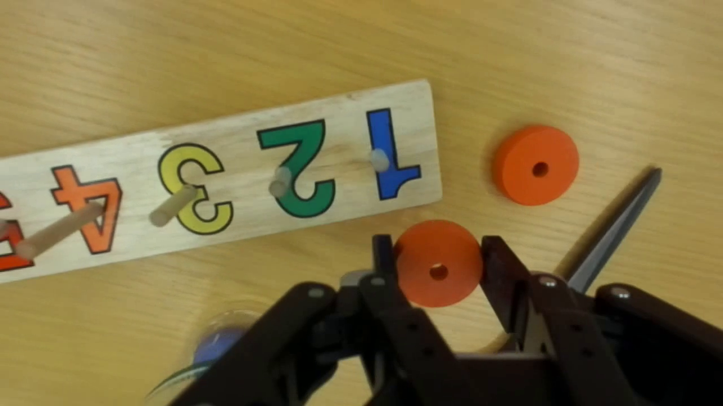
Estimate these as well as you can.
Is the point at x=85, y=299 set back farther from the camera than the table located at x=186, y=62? Yes.
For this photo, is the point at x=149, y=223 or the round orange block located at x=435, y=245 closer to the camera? The round orange block located at x=435, y=245.
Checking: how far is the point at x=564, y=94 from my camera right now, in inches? 7 inches.
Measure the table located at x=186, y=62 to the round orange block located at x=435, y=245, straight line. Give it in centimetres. 12 centimetres.
